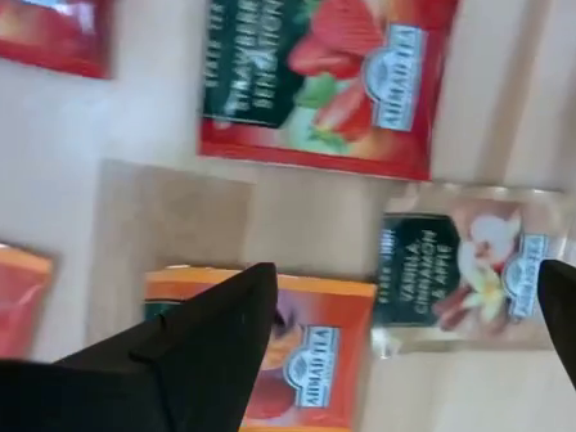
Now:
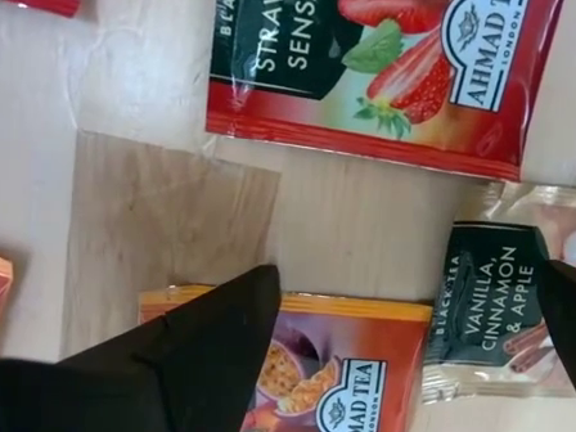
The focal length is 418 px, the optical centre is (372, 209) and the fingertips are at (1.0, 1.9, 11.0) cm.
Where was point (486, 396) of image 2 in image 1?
[424, 352]
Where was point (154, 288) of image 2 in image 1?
[159, 270]
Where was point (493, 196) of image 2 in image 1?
[412, 193]
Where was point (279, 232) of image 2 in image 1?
[255, 227]
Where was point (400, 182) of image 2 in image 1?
[342, 186]
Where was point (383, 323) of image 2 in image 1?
[337, 297]
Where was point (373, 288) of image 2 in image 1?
[327, 266]
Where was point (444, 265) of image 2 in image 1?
[379, 247]
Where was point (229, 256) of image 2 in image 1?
[216, 246]
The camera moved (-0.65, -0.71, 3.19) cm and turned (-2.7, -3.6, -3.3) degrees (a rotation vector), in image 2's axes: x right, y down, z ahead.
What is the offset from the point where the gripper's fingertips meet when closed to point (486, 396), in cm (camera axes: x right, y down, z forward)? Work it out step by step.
Match in image 1: (424, 352)
Lens distortion: small
Corrected for the turn = (424, 352) rotated by (2.7, 3.6, 3.3) degrees = (442, 335)
Disparity in y = 335 - 396 = -61 px
Pixels from centre = 335 - 209 = 126 px
Depth = (focal length * move down - pixels from centre * move ahead) / disparity = (418 * (-0.71) - 126 * 3.19) / (-61) = (-296.78 - 401.94) / (-61) = -698.72 / (-61) = 11.5 cm
Right of the camera = (x - centre x) * depth / focal length = (486 - 372) * 11.5 / 418 = 3.1 cm
Down from the camera = (y - centre y) * depth / focal length = (396 - 209) * 11.5 / 418 = 5.1 cm
From the fingertips = (right, down, depth) - fingertips = (3.1, 5.1, 11.5) - (1.0, 1.9, 11.0) = (2.1, 3.2, 0.5) cm
Between the fingers? no
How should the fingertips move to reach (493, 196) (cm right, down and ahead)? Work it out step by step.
Match in image 1: (412, 193)
Lens distortion: small
Corrected for the turn = (412, 193) rotated by (2.7, 3.6, 3.3) degrees = (440, 176)
Disparity in x = 440 - 493 = -53 px
Pixels from centre = 440 - 372 = 68 px
Depth = (focal length * move right - pixels from centre * move ahead) / disparity = (418 * (-0.65) - 68 * 3.19) / (-53) = (-271.7 - 216.92) / (-53) = -488.62 / (-53) = 9.2 cm
Right of the camera = (x - centre x) * depth / focal length = (493 - 372) * 9.2 / 418 = 2.7 cm
Down from the camera = (y - centre y) * depth / focal length = (196 - 209) * 9.2 / 418 = -0.3 cm
From the fingertips = (right, down, depth) - fingertips = (2.7, -0.3, 9.2) - (1.0, 1.9, 11.0) = (1.7, -2.2, -1.8) cm
Between the fingers? no
